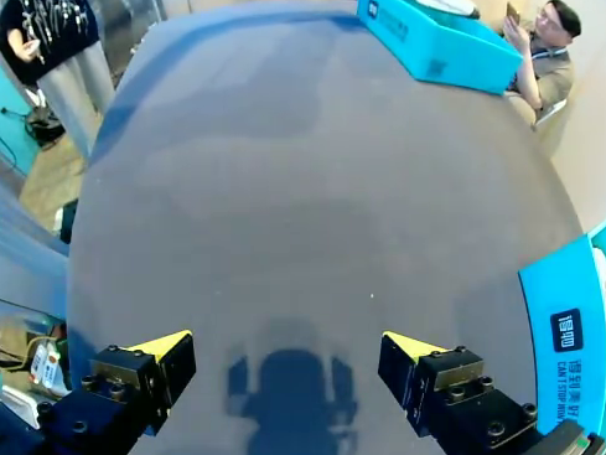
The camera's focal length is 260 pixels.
What's the camera's distance to pixel column 236, row 342? ~24.3 cm
Measure the straight-line distance from pixel column 433, row 304 to pixel column 210, row 350. ~25.3 cm
What's the as-the-crow-flies distance from pixel column 234, row 170 to pixel column 236, row 342? ~21.2 cm
